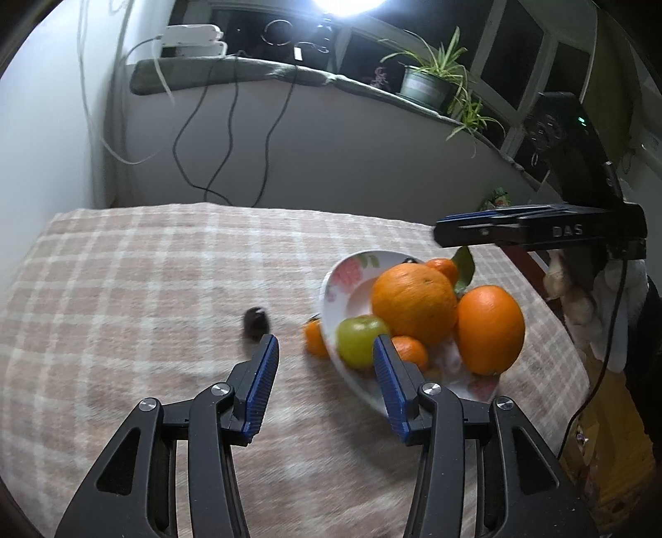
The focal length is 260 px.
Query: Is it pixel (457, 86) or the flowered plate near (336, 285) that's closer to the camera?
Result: flowered plate near (336, 285)
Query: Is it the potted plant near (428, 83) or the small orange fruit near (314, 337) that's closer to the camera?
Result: small orange fruit
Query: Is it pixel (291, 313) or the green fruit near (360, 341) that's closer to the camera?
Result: green fruit near (360, 341)
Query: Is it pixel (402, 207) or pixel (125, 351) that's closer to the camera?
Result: pixel (125, 351)
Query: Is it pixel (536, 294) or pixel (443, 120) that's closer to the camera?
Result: pixel (536, 294)
